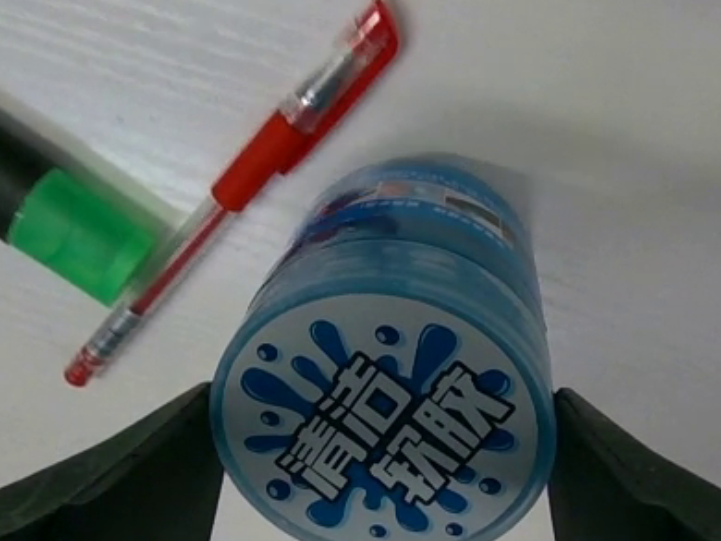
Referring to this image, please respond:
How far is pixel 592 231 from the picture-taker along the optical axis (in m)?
0.19

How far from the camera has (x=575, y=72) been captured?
0.17 meters

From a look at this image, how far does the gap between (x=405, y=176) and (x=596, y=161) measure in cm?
5.0

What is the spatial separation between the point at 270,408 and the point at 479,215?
2.45 inches

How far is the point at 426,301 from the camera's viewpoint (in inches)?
4.61

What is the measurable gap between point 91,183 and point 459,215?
0.361ft

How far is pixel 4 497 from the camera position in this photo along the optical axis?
9.1 centimetres

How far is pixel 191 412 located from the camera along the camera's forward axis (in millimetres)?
128

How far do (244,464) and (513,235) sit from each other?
3.09 inches

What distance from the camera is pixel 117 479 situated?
0.10 meters

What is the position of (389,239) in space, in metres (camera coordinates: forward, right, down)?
(0.135, 0.005, -0.006)

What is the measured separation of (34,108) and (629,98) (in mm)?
154

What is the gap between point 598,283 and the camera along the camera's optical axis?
0.20m

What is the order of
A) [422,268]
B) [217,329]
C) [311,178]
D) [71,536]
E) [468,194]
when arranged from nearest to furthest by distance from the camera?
[71,536] → [422,268] → [468,194] → [311,178] → [217,329]

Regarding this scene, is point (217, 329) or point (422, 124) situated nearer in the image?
point (422, 124)

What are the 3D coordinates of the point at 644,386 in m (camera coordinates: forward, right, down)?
(0.210, 0.085, 0.035)

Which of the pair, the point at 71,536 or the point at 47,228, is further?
the point at 47,228

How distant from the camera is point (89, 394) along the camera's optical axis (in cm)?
24.1

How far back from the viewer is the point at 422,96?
0.18 meters

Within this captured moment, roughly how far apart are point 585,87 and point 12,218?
0.494 feet

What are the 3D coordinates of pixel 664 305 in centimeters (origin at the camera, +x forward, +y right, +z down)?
(19.8, 8.5, 1.0)

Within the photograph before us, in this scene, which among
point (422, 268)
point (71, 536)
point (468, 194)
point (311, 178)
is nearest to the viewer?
point (71, 536)
